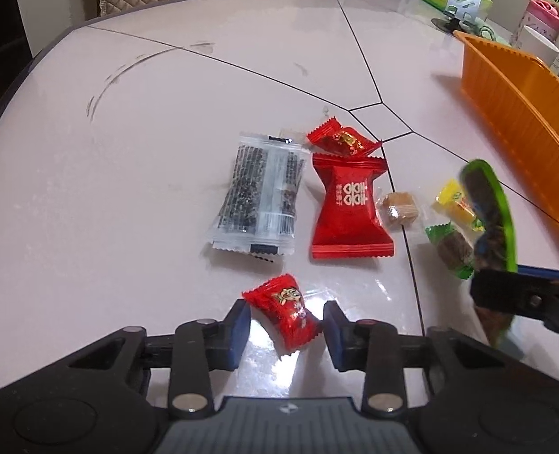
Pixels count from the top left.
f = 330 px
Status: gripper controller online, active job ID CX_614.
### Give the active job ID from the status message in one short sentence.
The active job ID is CX_614.

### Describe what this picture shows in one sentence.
A black gripper reaches toward a small wrapped item on a pale tabletop, with several other colourful wrapped packets and part of an orange container nearby.

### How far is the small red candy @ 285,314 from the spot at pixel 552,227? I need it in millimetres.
279 millimetres

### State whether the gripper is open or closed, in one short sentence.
The gripper is open.

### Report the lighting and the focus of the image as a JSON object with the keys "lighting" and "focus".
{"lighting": "bright, with reflections on the tabletop", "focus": "mostly clear, with slight softness"}

